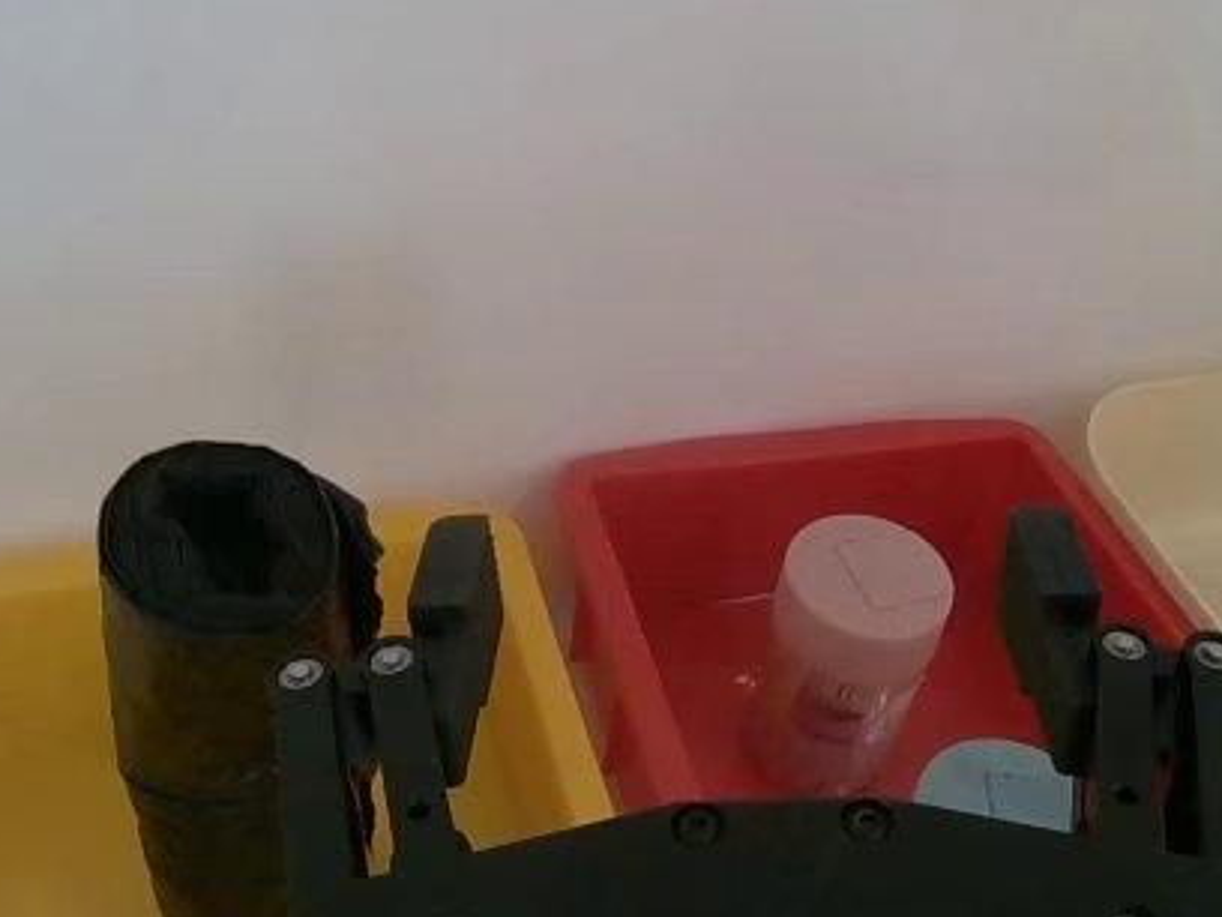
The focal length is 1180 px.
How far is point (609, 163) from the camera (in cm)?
32.5
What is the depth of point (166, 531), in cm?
21.5
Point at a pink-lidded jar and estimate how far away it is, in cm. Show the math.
Location: (861, 603)
Edges: (775, 637), (922, 679)
Apparent size = √((922 − 775)² + (679 − 637)²) = 153 px
Actual size ≈ 4.5 cm
Distance from the camera = focal length × actual size ÷ apparent size = 1180 × 4.5 ÷ 153 = 34.7 cm
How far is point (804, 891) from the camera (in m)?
0.116
